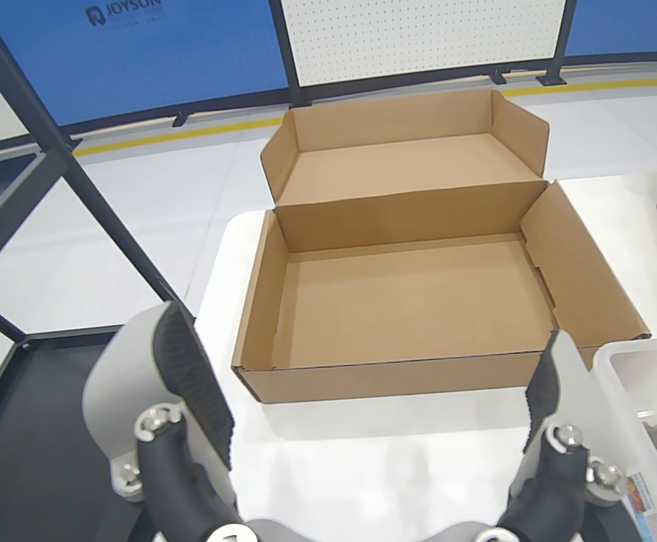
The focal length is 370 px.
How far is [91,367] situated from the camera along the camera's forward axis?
24.76 inches

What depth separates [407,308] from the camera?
1.265 feet

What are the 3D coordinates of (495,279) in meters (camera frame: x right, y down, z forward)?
(0.184, 0.009, 0.396)

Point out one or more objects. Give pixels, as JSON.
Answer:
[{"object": "clear plastic bin", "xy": [631, 359]}]

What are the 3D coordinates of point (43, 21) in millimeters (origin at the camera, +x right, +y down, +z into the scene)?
(-1288, -1130, 1733)

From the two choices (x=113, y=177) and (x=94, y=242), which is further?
(x=113, y=177)

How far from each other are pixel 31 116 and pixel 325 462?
0.466 metres

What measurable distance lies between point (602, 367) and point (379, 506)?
0.187 m

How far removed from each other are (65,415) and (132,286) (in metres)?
0.769

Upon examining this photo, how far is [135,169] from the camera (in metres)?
1.900

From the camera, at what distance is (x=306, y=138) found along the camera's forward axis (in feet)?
1.936

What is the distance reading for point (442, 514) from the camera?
24.7cm

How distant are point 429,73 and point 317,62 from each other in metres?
0.589

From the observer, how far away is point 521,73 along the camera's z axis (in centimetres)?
210.6

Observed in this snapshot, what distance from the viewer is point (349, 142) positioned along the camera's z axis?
589mm

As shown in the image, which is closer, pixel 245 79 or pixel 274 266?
pixel 274 266

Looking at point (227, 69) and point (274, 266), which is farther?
point (227, 69)

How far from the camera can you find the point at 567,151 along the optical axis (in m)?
1.579
